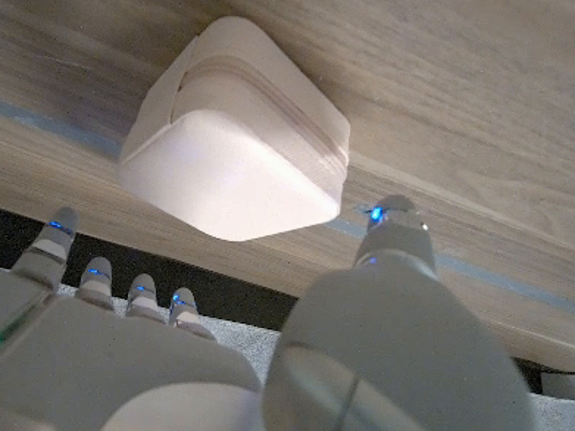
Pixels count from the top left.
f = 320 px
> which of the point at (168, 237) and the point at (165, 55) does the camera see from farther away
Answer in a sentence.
Of the point at (168, 237) and the point at (165, 55), the one farther from the camera is the point at (168, 237).
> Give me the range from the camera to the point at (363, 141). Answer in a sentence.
The range from the camera to the point at (363, 141) is 20.3 cm.
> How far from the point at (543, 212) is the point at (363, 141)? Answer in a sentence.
The distance of the point at (363, 141) from the point at (543, 212) is about 13.1 cm.
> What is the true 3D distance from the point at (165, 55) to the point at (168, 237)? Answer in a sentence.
The distance separating the point at (165, 55) and the point at (168, 237) is roughly 26.0 cm.
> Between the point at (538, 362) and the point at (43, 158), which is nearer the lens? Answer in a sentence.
Between the point at (43, 158) and the point at (538, 362), the lens is nearest to the point at (43, 158).
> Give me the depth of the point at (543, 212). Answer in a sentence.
Looking through the camera, the point at (543, 212) is about 25.0 cm away.
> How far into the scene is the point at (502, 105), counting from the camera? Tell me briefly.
The point at (502, 105) is at a depth of 17.5 cm.
